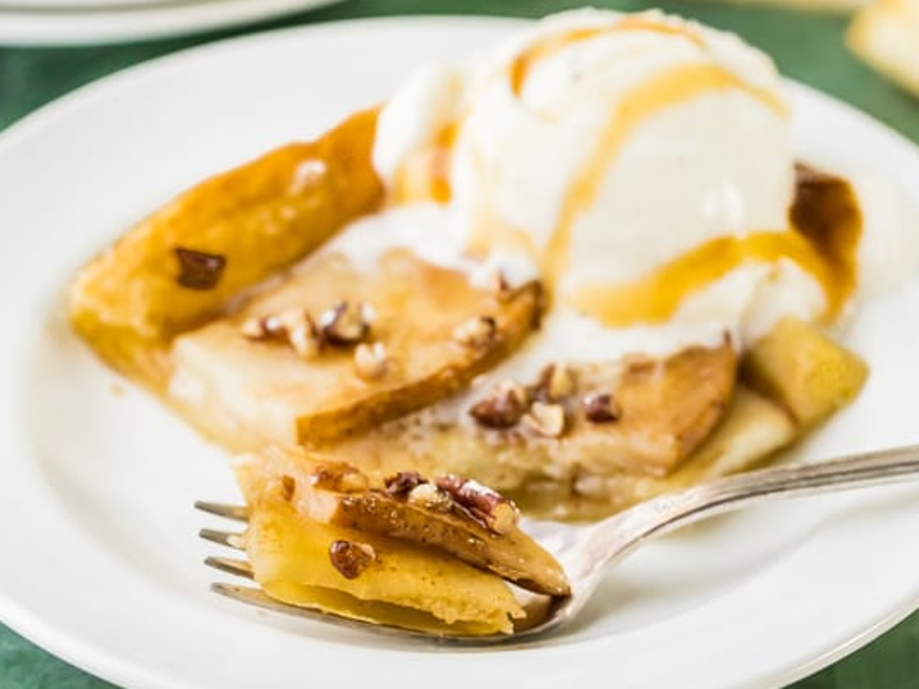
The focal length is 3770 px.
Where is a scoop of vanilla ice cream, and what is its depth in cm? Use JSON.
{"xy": [600, 146], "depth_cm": 54.2}
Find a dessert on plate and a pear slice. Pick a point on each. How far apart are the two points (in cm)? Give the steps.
Dessert on plate: pixel (499, 308), depth ~ 53.6 cm
Pear slice: pixel (566, 428), depth ~ 52.1 cm
Difference in the image plane ~ 1.8 cm
Depth difference = 53.6 - 52.1 = 1.5 cm
Total distance = sqrt(difference in the image plane**2 + depth difference**2) = sqrt(1.8**2 + 1.5**2) = 2.3 cm
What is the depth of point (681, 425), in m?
0.517
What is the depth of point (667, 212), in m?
0.539
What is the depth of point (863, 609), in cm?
47.6
